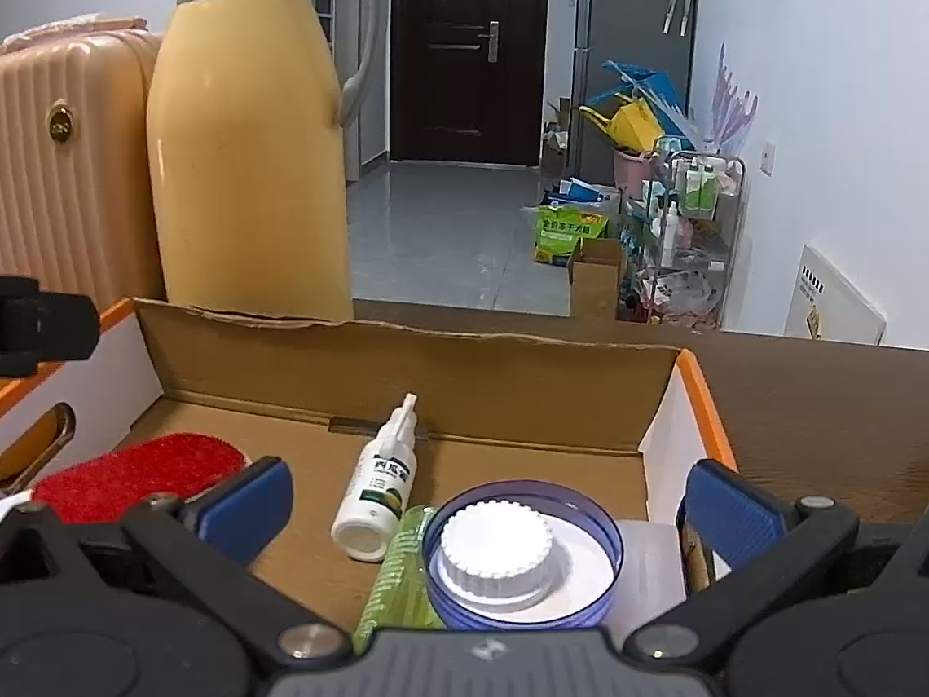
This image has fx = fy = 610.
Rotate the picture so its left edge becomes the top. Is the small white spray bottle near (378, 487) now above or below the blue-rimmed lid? above
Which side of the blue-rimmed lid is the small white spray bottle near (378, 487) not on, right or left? right
